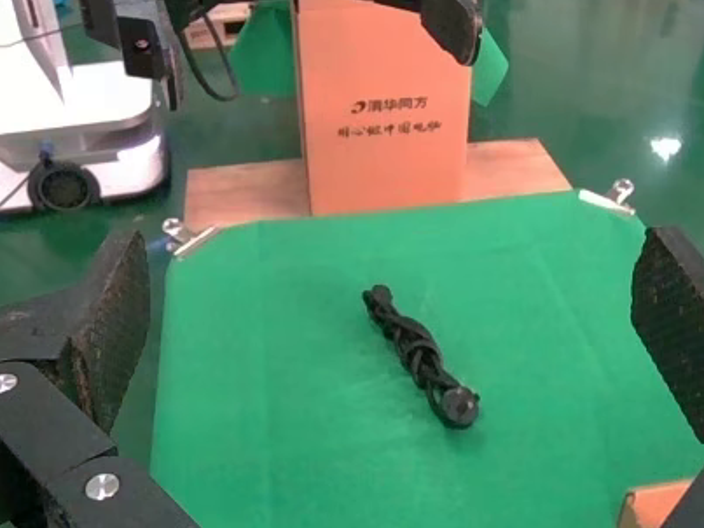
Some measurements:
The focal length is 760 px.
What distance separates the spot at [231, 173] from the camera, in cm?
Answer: Roughly 229.2 centimetres
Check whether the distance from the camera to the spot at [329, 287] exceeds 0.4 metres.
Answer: Yes
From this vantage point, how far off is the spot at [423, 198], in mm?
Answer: Roughly 1992 millimetres
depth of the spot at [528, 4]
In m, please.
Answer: Roughly 3.467 metres
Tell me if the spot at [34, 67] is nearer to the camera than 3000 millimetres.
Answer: Yes
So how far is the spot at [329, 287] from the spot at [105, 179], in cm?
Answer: Roughly 157.3 centimetres
